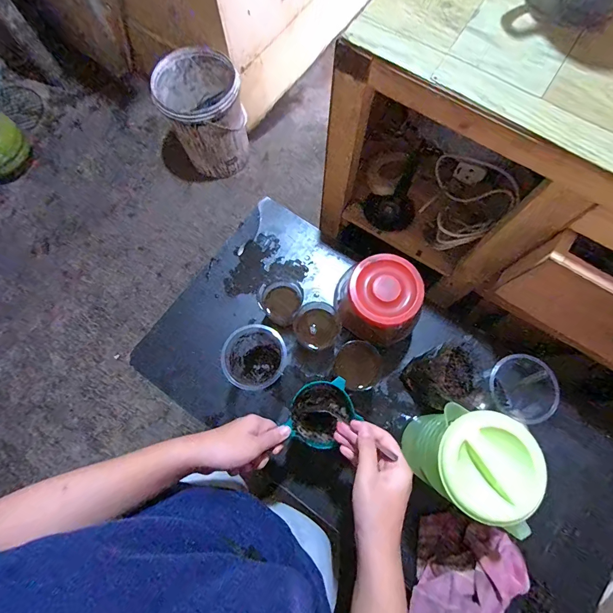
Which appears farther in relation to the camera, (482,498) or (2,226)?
(2,226)

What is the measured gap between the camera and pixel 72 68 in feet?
5.255

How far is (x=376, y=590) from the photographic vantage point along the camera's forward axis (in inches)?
12.36

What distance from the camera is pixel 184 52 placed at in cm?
128.1

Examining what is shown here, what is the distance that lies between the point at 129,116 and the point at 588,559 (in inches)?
82.20

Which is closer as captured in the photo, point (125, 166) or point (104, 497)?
point (104, 497)

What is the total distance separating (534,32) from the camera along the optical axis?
1.308 ft

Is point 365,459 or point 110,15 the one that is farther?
point 110,15

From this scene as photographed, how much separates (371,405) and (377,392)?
23 millimetres

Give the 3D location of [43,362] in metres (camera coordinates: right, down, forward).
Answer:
(-0.994, 0.211, 1.340)

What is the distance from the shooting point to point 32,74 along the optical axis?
1.648 meters

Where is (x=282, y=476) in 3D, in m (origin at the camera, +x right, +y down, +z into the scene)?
(-0.042, 0.291, 0.606)

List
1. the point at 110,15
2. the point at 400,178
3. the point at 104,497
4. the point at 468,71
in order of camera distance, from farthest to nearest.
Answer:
the point at 110,15 > the point at 400,178 > the point at 468,71 > the point at 104,497

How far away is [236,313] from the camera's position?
61.9 cm

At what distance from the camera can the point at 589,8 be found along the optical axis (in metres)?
0.385

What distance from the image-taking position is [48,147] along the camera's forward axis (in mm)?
1533

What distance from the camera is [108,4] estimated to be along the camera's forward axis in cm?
142.7

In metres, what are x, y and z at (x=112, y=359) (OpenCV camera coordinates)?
(-0.760, 0.209, 1.386)

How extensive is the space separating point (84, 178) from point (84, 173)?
2.3cm

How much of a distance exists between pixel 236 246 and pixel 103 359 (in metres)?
1.038

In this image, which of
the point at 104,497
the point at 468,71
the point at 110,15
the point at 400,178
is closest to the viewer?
the point at 104,497

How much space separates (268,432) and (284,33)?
1.605 metres

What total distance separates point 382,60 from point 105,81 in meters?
1.815
